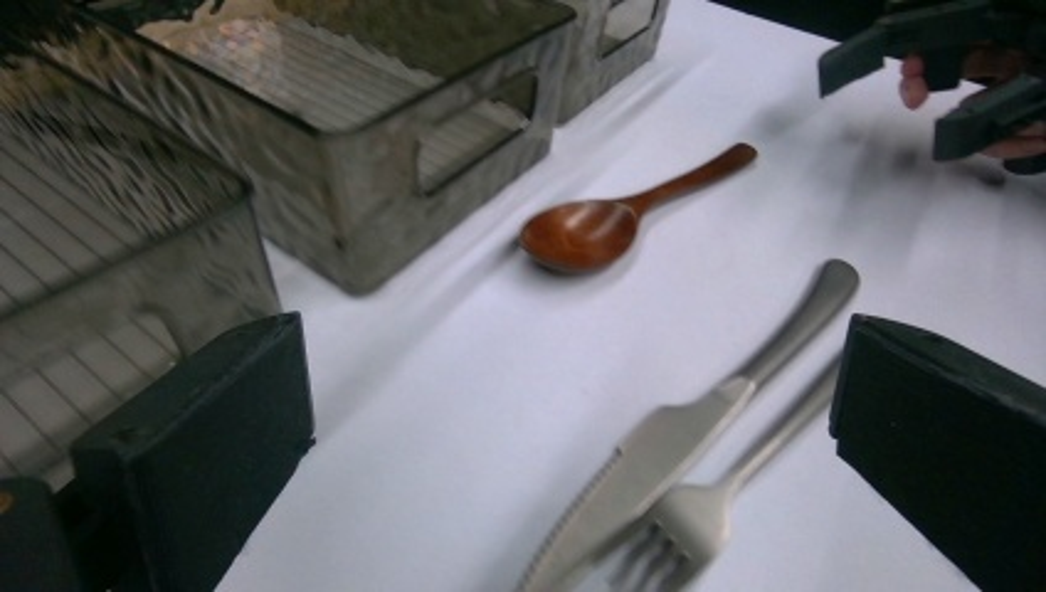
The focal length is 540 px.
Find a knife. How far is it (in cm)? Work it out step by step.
Position in the image: (669, 437)
Edges: (664, 407), (707, 448)
Size in pixels = sqrt((707 - 664)^2 + (448 - 407)^2) = 59 px
True size: about 2.0 cm
Depth = focal length * true size / size in pixels = 540 * 2.0 / 59 = 18.3 cm
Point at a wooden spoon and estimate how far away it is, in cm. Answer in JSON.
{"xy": [578, 235], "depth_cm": 23.8}
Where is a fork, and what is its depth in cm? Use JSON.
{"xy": [682, 536], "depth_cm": 17.0}
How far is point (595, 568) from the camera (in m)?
0.163
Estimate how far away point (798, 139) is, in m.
0.349
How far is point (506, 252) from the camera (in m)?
0.251
